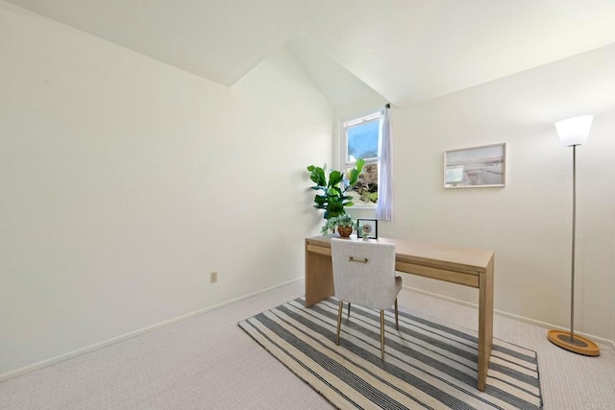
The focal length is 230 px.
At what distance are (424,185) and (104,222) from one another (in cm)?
306

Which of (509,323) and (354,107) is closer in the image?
(509,323)

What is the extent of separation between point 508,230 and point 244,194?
2.64 meters

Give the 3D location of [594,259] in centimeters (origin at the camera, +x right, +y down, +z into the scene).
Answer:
(225, 43, 182)

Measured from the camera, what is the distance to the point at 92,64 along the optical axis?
66.8 inches

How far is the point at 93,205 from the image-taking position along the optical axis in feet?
5.62

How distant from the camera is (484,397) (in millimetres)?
1300

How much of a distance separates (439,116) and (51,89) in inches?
131

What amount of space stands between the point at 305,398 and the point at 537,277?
7.26 ft

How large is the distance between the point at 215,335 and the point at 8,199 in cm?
163

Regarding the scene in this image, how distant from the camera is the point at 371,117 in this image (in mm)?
3258

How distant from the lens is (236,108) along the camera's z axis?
99.1 inches

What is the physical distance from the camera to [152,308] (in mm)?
1997

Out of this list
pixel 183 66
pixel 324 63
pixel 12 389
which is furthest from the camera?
pixel 324 63

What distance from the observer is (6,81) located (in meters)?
1.42

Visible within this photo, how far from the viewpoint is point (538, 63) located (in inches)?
77.9

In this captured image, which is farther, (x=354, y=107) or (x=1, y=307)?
(x=354, y=107)

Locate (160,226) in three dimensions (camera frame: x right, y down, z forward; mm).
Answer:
(-1283, 185, 2035)

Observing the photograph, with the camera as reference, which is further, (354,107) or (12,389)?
(354,107)

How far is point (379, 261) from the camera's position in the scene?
1.57 meters

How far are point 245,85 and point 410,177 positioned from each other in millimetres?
2186

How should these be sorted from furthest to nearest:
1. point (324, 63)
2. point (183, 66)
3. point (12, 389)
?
point (324, 63), point (183, 66), point (12, 389)

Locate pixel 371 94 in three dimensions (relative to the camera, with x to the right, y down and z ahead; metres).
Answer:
(0.87, -1.50, 3.16)
